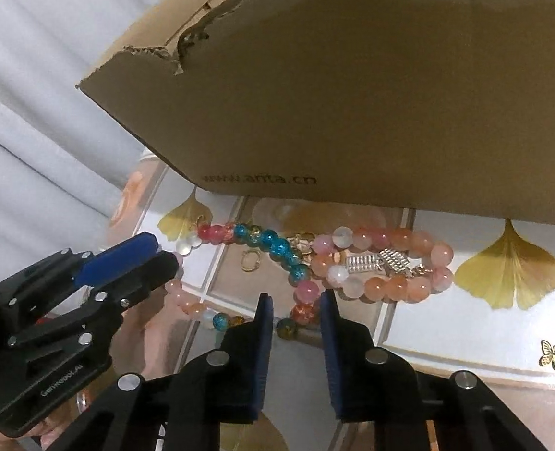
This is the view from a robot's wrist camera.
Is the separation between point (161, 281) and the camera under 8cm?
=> No.
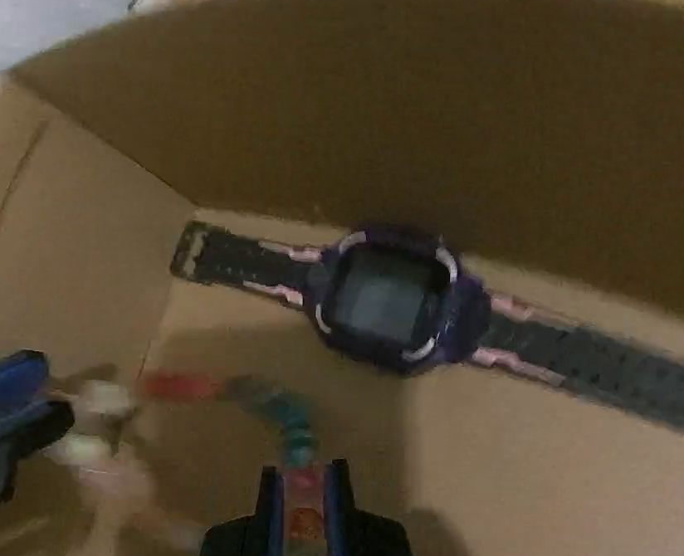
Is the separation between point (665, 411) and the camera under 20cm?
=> Yes.
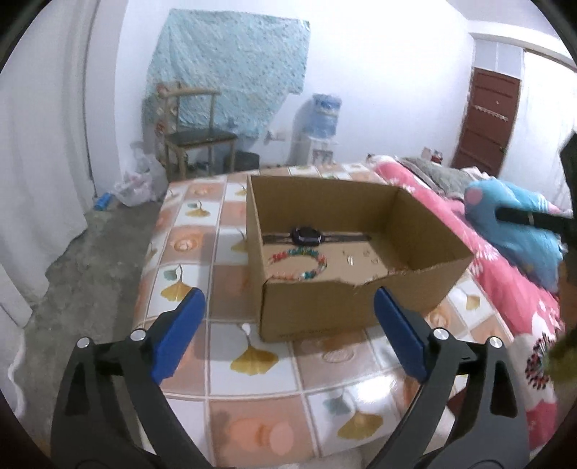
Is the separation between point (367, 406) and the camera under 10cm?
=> No.
